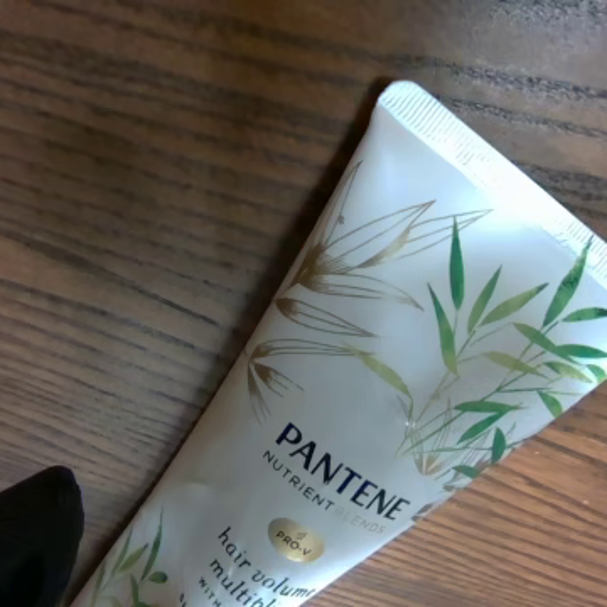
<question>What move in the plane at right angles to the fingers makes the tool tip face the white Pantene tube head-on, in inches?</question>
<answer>right by 0.9 and up by 0.9</answer>
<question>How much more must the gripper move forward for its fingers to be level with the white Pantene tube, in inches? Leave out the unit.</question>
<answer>1.0</answer>
